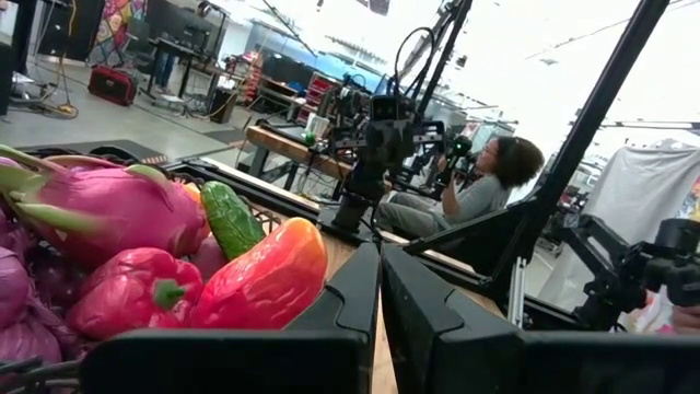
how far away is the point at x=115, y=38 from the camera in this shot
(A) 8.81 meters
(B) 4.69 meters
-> (B)
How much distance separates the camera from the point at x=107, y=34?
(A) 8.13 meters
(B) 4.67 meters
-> (B)
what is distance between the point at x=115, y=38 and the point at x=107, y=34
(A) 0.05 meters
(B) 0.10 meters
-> (B)
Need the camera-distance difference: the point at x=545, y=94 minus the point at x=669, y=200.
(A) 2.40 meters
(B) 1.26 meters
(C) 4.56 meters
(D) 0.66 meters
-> (A)
